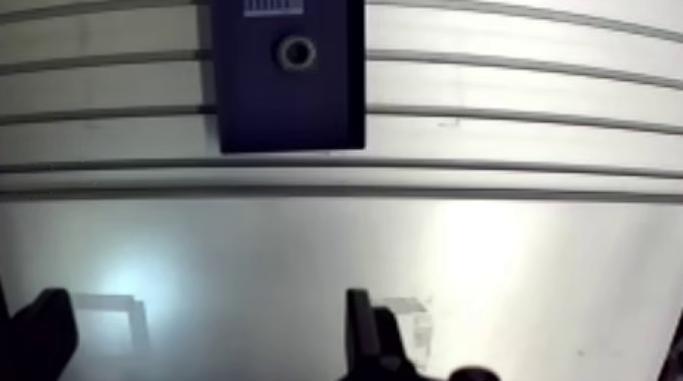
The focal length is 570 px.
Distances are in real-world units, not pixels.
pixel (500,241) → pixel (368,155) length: 16 centimeters.
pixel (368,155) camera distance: 53 centimeters.
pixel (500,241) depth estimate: 55 centimeters.
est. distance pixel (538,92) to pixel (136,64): 37 centimeters.
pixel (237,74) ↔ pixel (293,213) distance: 14 centimeters.
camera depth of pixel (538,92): 51 centimeters.
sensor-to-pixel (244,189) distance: 52 centimeters.
